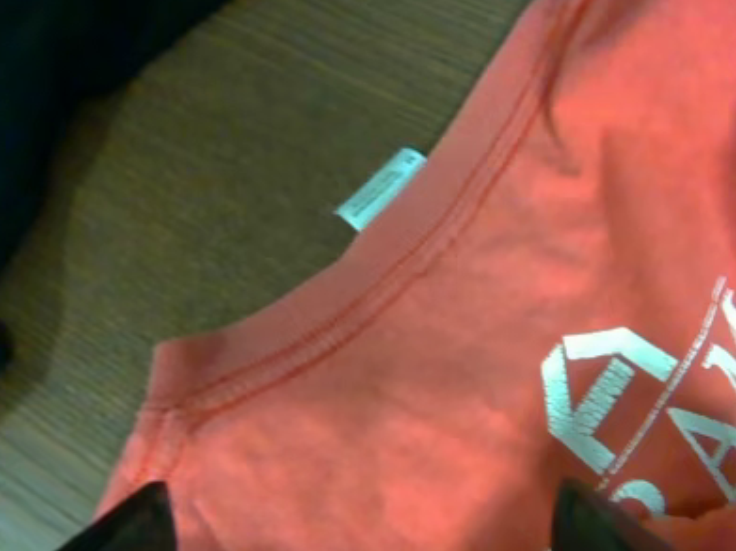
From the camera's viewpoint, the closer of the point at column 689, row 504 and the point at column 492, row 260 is the point at column 689, row 504.
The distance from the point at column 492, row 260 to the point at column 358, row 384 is 53 millimeters.
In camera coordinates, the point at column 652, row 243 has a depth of 172 millimeters.
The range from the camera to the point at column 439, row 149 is 193 millimeters.
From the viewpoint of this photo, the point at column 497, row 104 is 193 millimeters away.
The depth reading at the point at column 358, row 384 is 172 millimeters.
